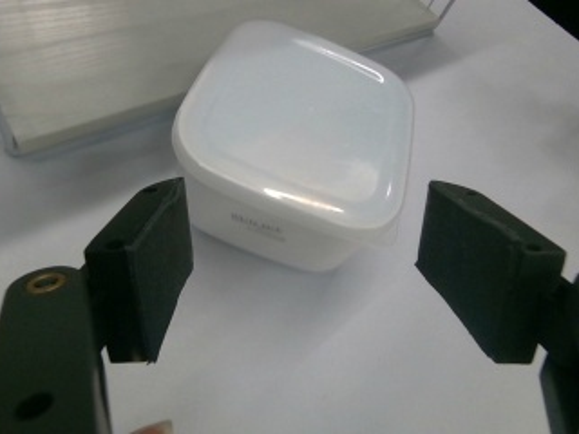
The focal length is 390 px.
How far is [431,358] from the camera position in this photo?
0.718 feet

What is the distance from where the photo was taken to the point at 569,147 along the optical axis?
1.234 ft

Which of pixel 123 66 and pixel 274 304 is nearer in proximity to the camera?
pixel 274 304

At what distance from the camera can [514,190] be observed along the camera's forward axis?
318mm

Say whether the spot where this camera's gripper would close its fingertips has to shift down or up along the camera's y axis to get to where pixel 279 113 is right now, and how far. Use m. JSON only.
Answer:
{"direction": "up", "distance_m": 0.046}

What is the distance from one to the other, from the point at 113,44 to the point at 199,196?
0.14 m

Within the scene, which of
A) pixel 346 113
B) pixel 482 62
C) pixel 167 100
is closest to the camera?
pixel 346 113

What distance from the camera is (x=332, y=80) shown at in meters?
0.21

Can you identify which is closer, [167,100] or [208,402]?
[208,402]

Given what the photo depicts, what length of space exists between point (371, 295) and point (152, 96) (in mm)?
176

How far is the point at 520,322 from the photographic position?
0.264 feet

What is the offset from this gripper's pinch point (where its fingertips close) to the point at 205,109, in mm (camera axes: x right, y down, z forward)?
(-41, -44, 70)

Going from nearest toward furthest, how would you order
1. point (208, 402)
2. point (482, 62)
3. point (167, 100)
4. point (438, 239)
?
point (438, 239), point (208, 402), point (167, 100), point (482, 62)

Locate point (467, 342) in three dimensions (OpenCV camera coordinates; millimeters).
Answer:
(104, 74, 231)

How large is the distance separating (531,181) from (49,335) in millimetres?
365

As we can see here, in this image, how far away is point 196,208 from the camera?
0.19 metres

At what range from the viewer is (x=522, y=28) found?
1.577 ft

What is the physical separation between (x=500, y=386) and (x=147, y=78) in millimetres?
277

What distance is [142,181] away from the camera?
8.69 inches

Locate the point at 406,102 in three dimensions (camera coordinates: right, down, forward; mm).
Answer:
(65, -64, 221)

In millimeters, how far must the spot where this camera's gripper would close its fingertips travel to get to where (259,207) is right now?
63

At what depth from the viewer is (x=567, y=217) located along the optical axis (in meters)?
0.32

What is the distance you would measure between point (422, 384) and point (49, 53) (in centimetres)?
28.6

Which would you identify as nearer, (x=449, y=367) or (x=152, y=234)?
(x=152, y=234)

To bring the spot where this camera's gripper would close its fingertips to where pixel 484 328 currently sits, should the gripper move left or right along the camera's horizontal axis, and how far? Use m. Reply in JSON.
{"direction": "right", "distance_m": 0.040}

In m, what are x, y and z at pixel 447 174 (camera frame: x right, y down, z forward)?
(0.121, -0.033, 0.303)

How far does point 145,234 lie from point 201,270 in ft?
0.42
